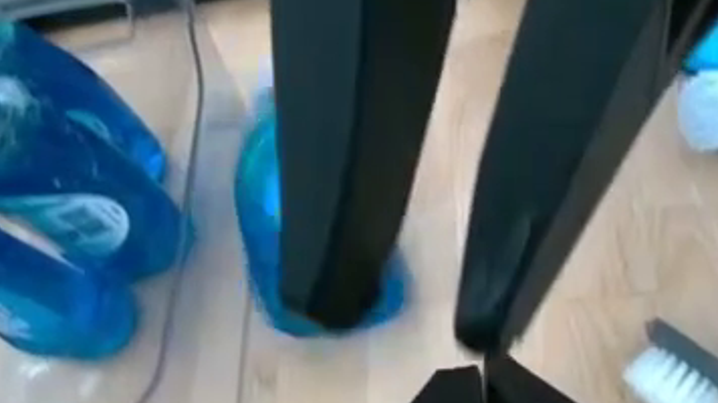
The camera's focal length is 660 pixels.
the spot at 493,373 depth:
3.6 inches.
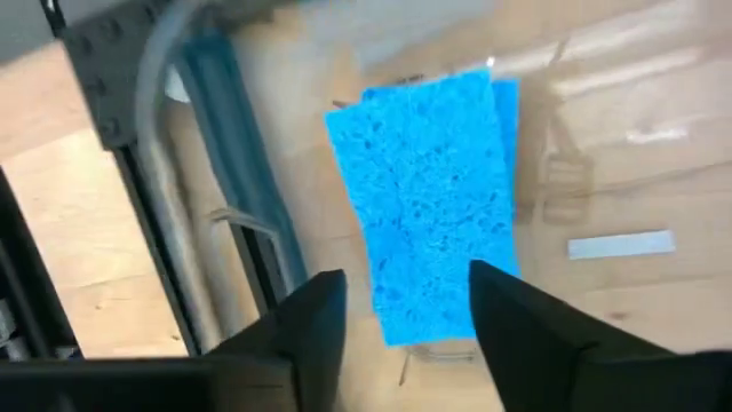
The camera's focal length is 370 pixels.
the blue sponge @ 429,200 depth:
5.6 inches.
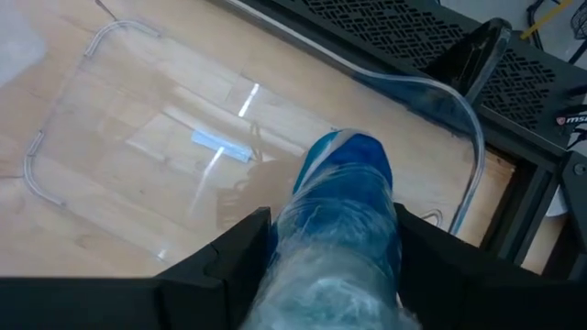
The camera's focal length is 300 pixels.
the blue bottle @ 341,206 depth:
3.2 inches.
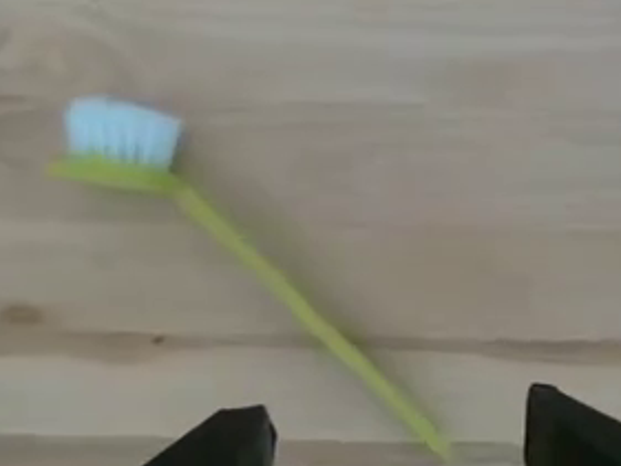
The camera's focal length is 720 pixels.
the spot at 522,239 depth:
11.5 inches.
